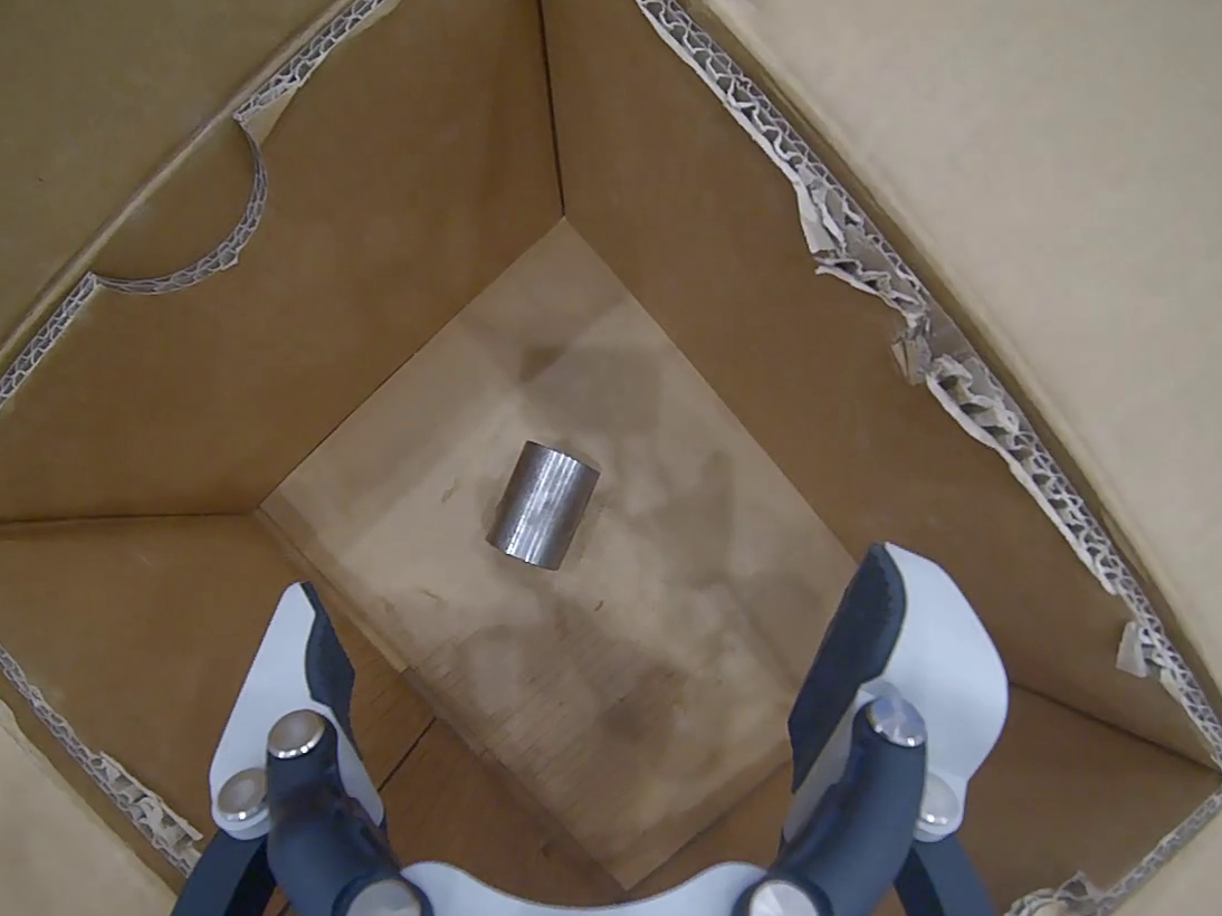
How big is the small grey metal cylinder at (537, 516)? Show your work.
True size ~ 5.3 cm
Edge pixels: (519, 560), (565, 452)
Apparent size = sqrt((565 - 519)**2 + (560 - 452)**2) = 117 px
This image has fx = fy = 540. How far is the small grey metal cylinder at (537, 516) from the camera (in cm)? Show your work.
Depth = focal length * true size / apparent size = 540 * 5.3 / 117 = 24.5 cm
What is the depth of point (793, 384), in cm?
19.6
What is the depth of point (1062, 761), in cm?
17.8
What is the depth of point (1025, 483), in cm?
13.0
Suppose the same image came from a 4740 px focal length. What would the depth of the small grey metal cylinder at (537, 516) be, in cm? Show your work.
Depth = focal length * true size / apparent size = 4740 * 5.3 / 117 = 214.7 cm
